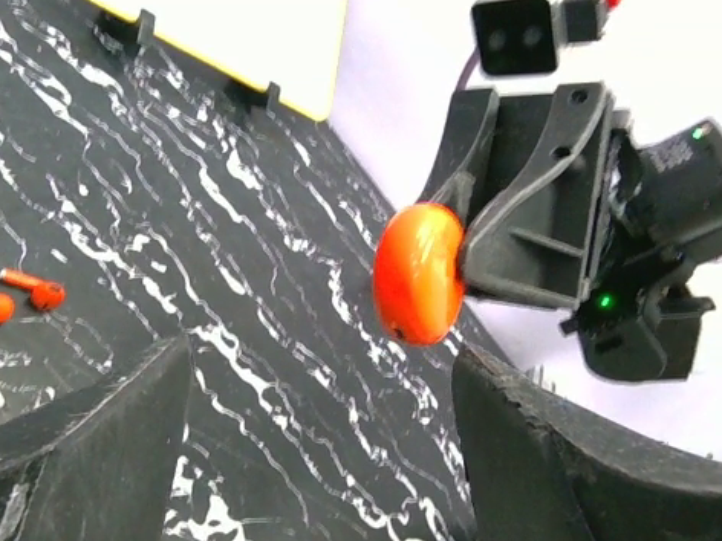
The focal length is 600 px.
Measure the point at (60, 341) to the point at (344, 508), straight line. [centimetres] About 21.7 cm.
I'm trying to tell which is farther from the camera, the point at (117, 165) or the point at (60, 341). The point at (117, 165).
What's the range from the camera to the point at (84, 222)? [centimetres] About 36.3 cm.
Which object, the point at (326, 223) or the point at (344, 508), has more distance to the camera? The point at (326, 223).
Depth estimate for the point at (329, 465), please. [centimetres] About 41.6 cm.
